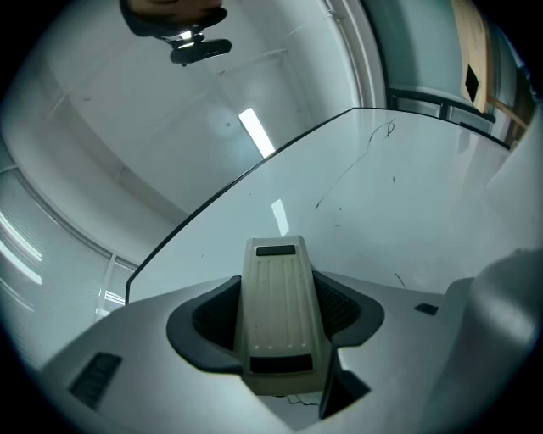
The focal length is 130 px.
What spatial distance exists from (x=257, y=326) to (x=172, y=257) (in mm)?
229

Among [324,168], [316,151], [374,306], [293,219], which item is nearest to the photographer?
[374,306]

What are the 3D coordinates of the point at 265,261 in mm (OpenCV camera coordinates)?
(-5, 34, 92)

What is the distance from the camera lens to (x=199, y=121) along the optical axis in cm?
132.0

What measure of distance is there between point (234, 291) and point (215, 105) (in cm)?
210.5

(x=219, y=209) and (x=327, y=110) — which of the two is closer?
(x=219, y=209)

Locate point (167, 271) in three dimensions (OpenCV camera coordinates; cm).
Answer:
(-18.9, 10.1, 18.1)

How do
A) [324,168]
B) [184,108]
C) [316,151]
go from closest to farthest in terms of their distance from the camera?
1. [324,168]
2. [316,151]
3. [184,108]

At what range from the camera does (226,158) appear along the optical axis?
1.775m

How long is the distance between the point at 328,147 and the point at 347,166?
10.9cm

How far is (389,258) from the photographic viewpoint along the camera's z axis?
8.9cm

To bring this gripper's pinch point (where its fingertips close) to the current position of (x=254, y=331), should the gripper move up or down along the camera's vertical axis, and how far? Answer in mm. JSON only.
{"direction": "down", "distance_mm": 20}

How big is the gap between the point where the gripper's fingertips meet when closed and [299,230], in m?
0.056

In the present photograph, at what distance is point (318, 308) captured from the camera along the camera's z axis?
0.230 ft

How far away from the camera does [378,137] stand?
23.1 cm

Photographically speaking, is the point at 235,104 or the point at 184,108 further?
the point at 235,104

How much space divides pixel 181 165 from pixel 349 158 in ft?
6.311

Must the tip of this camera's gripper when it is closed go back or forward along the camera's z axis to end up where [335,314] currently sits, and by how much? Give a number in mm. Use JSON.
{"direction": "back", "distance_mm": 51}

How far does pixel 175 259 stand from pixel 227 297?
197 millimetres

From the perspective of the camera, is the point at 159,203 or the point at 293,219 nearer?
the point at 293,219

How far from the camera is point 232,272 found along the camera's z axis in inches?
5.54

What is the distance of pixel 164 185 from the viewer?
1384 millimetres

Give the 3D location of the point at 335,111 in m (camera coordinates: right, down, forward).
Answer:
(0.971, -1.624, 1.542)

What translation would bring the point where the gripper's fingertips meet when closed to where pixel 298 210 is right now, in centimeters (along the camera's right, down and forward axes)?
(2.6, -6.0, 5.9)

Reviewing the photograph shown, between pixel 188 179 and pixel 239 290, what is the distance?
6.470 feet

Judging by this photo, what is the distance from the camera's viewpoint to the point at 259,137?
1389 mm

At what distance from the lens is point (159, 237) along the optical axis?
1257 millimetres
